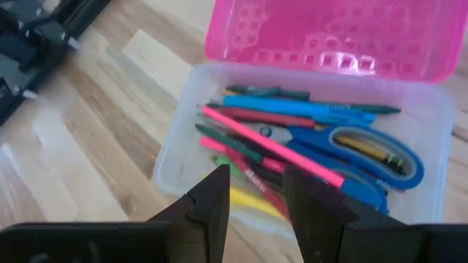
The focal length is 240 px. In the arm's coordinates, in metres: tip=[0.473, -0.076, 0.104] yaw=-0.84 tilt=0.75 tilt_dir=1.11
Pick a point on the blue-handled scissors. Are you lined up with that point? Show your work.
Blue-handled scissors: pixel (365, 156)
Going straight down, the gripper lands at: (287, 193)
Error right in the picture ≈ 0.062 m
Error up in the picture ≈ 0.023 m
Picture right, in the arm's axes = (cos(yaw), sin(yaw)) = (cos(-0.84), sin(-0.84)) = (0.667, -0.745)
Picture up, in the arm's axes = (-sin(yaw), cos(yaw)) = (0.745, 0.667)
Move = error right * picture right + error up * picture up = 0.062 * (0.667, -0.745) + 0.023 * (0.745, 0.667) = (0.058, -0.031) m
Target = tip + move = (0.473, -0.076) + (0.058, -0.031) = (0.531, -0.107) m
Distance to move = sqrt(0.058^2 + (-0.031)^2) = 0.066 m
Lined up (within 0.02 m)? 0.066 >= 0.02, so no
